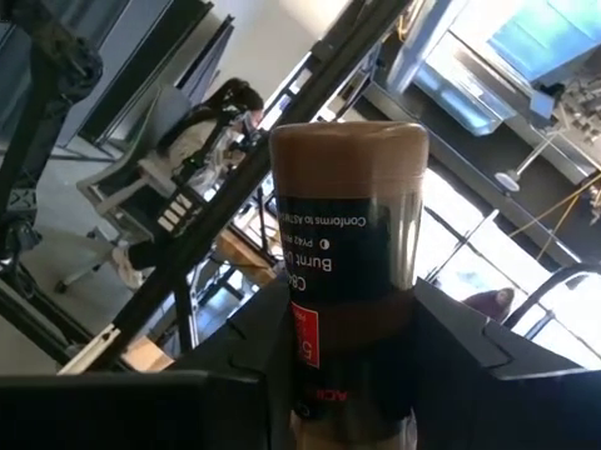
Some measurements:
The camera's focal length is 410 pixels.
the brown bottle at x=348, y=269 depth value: 0.080m
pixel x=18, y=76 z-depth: 2.530m
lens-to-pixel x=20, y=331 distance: 0.623m
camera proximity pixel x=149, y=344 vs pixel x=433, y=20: Pixel x=149, y=344
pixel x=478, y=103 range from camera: 3.764m
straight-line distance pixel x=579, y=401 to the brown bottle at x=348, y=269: 0.044m
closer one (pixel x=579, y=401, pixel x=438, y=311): Pixel x=579, y=401
